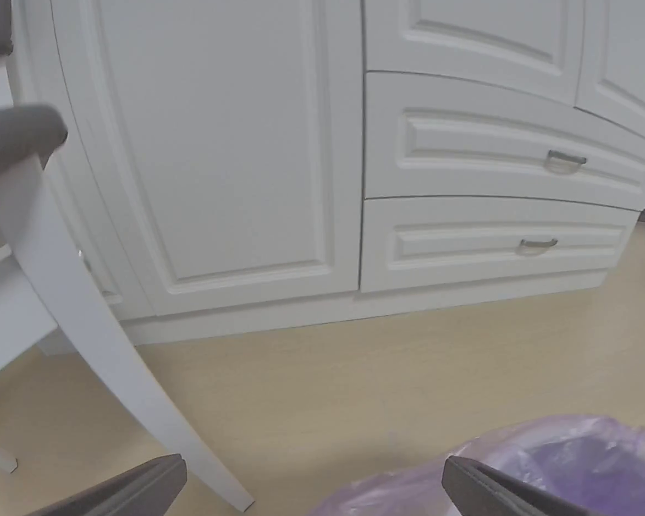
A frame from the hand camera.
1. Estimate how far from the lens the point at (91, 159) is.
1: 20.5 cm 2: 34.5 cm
2: 34.5 cm
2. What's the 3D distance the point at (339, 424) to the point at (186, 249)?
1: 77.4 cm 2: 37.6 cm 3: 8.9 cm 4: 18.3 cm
2: 37.6 cm
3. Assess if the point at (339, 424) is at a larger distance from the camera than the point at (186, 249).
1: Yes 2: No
2: No
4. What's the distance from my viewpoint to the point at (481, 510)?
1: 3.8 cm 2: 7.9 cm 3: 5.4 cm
3: 5.4 cm
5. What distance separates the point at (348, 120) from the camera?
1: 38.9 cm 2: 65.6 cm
1: 38.9 cm
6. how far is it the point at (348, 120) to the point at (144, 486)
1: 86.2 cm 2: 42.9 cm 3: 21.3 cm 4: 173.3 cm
2: 42.9 cm
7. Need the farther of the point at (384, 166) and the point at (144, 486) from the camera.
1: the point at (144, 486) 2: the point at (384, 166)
2: the point at (384, 166)
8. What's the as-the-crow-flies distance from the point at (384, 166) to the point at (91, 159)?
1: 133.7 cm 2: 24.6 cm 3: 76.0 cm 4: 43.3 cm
4: 43.3 cm
